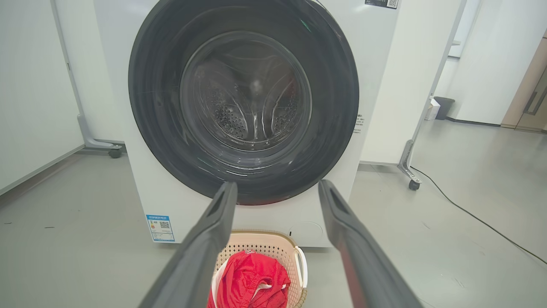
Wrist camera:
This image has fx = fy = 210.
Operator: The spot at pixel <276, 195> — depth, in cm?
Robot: 51.4
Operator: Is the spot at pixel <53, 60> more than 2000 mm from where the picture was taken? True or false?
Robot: False
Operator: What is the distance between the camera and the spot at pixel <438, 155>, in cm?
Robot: 158.1
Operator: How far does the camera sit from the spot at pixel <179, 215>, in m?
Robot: 0.596
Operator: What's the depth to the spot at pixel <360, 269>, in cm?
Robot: 6.6
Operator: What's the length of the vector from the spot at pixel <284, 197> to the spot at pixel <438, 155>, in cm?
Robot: 162.7
